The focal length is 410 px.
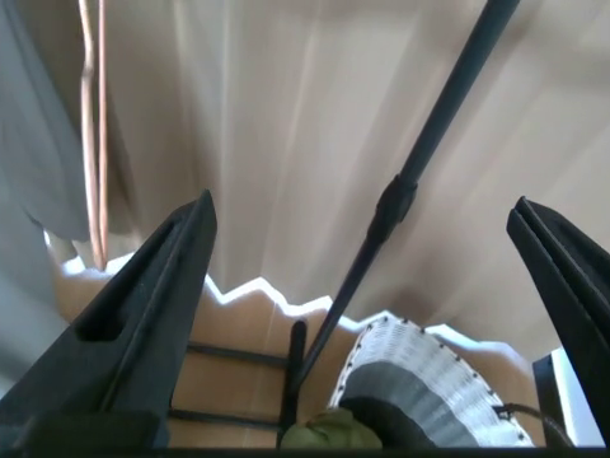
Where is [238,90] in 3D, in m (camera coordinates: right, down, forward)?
(-0.090, -0.190, 0.577)

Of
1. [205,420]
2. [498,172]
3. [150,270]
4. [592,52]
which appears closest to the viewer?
[150,270]

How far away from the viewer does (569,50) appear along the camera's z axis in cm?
47.6

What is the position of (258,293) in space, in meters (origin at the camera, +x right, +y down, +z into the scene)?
(-0.119, 0.170, 1.103)

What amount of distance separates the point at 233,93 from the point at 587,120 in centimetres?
50.4

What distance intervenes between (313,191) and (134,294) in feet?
2.152

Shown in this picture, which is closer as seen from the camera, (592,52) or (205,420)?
(592,52)

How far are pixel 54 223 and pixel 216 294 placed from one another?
396mm

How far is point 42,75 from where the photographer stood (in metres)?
0.595

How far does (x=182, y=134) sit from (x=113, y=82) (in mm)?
117

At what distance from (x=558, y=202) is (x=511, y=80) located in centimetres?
29.8

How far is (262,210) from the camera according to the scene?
0.816 meters

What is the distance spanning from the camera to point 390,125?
23.85 inches

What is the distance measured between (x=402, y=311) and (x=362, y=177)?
1.869ft

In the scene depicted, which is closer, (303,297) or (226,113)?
(226,113)

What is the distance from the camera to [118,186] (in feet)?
2.598

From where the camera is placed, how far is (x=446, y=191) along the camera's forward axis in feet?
2.354

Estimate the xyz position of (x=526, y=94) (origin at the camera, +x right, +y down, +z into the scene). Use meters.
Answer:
(0.300, -0.181, 0.534)

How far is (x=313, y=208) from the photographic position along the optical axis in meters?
0.794

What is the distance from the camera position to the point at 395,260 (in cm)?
92.3

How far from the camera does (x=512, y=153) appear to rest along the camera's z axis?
2.054 feet

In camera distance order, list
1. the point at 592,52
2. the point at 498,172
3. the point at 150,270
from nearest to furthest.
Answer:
1. the point at 150,270
2. the point at 592,52
3. the point at 498,172

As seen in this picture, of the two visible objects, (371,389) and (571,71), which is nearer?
(571,71)
